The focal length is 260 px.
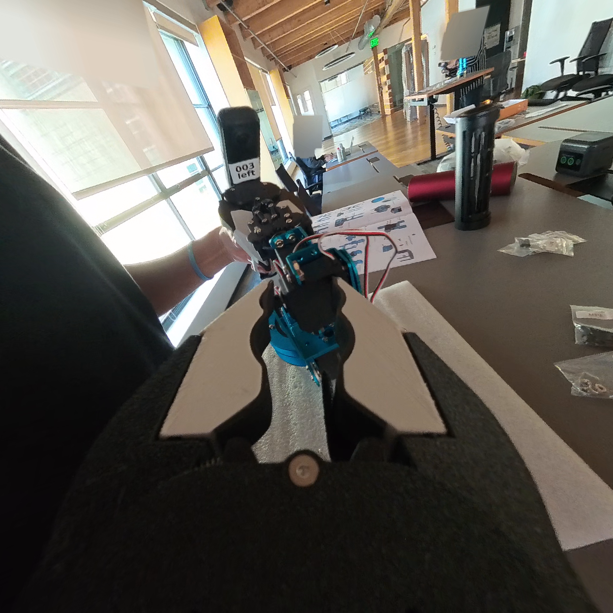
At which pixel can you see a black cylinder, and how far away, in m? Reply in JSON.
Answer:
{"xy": [472, 172], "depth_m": 0.415}

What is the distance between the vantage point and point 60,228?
9.53 inches

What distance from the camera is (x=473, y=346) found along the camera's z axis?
0.935 feet

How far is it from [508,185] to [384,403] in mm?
626

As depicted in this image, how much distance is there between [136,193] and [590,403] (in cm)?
290.0

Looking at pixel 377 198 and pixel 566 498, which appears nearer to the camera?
pixel 566 498

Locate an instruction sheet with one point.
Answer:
(374, 225)

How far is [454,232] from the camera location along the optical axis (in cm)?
48.0

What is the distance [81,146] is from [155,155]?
0.67 metres

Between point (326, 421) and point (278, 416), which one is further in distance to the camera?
point (278, 416)

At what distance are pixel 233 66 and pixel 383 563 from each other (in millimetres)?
5291

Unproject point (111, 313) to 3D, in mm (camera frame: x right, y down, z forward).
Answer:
(-204, 7, 269)

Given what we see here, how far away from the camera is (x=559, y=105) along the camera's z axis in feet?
7.16

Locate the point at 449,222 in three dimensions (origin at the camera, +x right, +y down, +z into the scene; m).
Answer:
(0.286, -0.168, 0.515)

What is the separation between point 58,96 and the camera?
1640mm

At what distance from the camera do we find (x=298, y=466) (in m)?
0.05

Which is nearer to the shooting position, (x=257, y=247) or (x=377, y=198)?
(x=257, y=247)

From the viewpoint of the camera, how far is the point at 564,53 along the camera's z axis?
14.179 ft

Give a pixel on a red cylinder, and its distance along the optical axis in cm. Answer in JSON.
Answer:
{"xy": [428, 189], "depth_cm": 59.4}

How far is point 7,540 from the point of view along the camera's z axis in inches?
6.57
